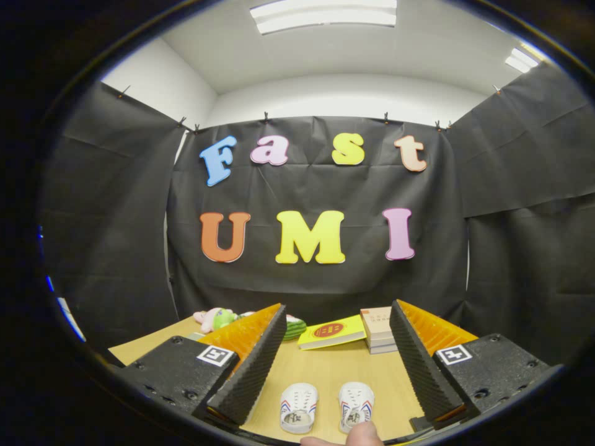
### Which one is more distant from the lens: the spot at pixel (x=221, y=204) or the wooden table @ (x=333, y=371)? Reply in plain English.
Farther: the spot at pixel (x=221, y=204)

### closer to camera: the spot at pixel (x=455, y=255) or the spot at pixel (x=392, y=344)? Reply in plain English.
The spot at pixel (x=392, y=344) sits closer.

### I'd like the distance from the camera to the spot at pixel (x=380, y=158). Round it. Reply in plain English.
0.98 m or so.

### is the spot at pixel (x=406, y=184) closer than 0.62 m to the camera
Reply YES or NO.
NO

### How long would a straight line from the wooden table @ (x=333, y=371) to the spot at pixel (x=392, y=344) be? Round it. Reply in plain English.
Best guess: 0.24 m.

